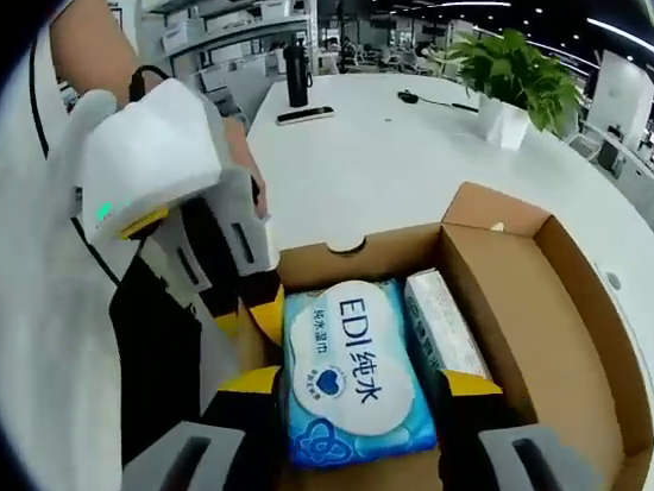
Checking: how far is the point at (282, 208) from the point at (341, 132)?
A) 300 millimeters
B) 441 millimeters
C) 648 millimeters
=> A
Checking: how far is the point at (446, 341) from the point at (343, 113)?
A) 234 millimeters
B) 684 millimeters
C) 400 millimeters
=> B
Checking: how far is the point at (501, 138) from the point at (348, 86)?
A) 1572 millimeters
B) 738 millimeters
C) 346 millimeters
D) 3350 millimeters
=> B
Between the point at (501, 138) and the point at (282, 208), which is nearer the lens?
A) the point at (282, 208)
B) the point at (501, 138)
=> A
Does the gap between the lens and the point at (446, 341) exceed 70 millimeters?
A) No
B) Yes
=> B
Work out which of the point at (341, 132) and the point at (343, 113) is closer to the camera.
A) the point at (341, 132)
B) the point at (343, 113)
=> A
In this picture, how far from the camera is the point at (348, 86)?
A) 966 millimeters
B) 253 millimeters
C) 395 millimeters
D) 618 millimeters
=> A
